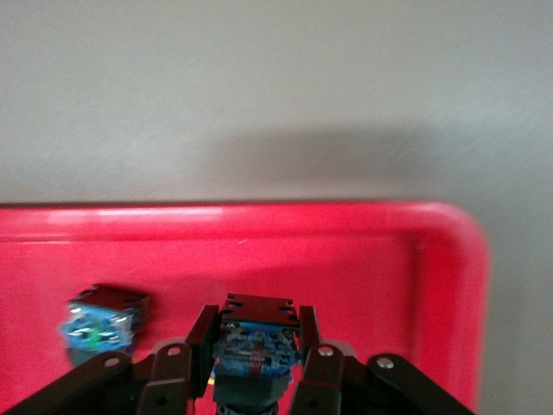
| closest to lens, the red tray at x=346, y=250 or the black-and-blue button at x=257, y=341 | black-and-blue button |
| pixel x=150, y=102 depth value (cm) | 18.9 |
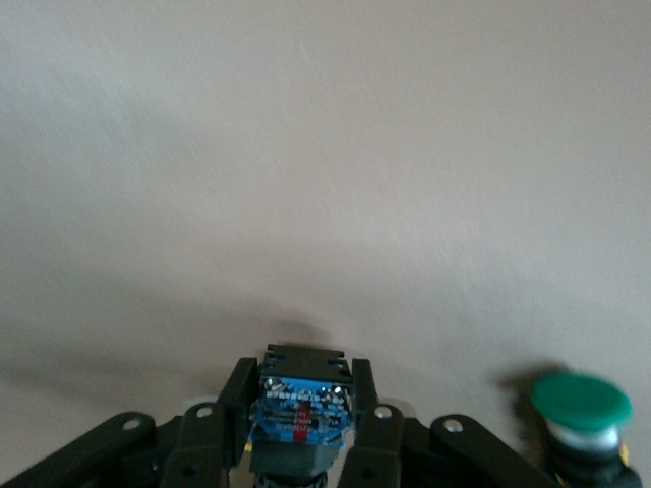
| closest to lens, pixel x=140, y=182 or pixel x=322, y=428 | pixel x=322, y=428 |
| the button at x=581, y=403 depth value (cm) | 17.1 |
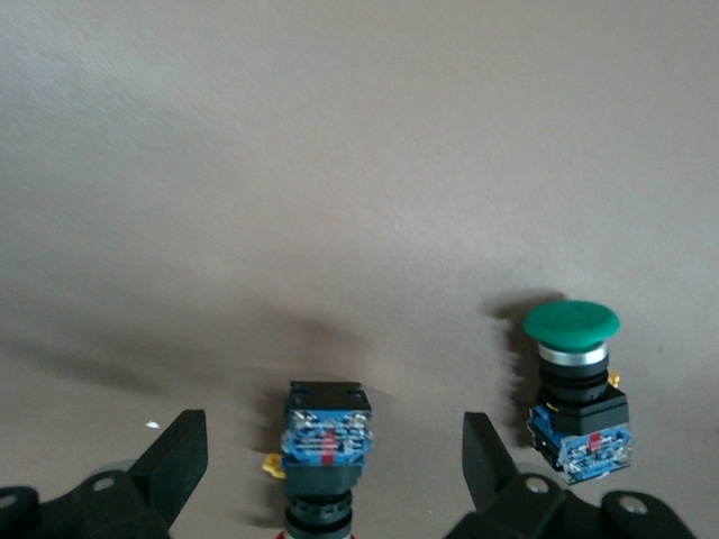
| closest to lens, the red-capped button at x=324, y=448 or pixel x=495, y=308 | red-capped button at x=324, y=448 |
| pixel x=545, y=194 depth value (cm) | 19.9 |
